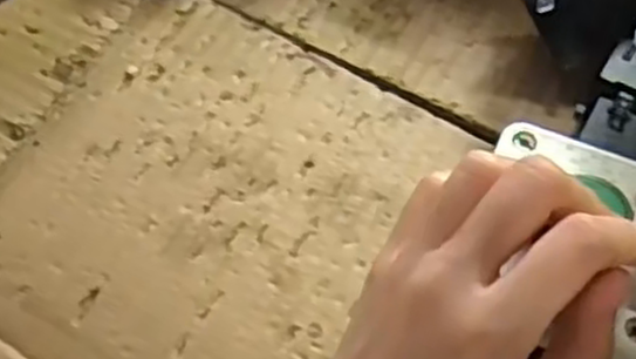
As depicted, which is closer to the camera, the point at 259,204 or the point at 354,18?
the point at 259,204

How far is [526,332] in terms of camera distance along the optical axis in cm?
24.4

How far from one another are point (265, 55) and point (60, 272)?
4.95 inches

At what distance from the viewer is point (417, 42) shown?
39.4 cm

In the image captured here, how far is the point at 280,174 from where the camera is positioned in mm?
362

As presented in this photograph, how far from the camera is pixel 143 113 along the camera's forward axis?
0.369 m

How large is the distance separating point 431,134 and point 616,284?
0.119 meters

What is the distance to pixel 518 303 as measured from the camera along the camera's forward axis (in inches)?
9.59

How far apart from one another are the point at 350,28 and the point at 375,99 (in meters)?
0.037

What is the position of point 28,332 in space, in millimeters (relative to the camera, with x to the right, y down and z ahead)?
(-104, 55, 326)

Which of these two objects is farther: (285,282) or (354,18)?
(354,18)

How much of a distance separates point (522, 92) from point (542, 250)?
151 millimetres

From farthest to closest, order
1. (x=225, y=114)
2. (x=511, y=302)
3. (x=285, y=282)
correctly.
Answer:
(x=225, y=114) > (x=285, y=282) > (x=511, y=302)

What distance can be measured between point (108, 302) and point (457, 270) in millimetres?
141

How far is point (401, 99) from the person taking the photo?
0.381 metres

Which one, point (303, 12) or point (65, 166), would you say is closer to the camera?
point (65, 166)

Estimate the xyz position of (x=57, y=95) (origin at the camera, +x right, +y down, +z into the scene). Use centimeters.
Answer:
(-10.6, -3.4, 36.7)

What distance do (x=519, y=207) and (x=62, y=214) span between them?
0.178m

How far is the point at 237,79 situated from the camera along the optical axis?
38.2 centimetres

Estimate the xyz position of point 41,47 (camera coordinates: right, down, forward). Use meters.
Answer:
(-0.116, -0.055, 0.377)

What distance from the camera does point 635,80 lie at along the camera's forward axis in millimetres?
356

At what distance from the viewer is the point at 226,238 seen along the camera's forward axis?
0.346m

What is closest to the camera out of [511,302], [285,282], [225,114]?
[511,302]
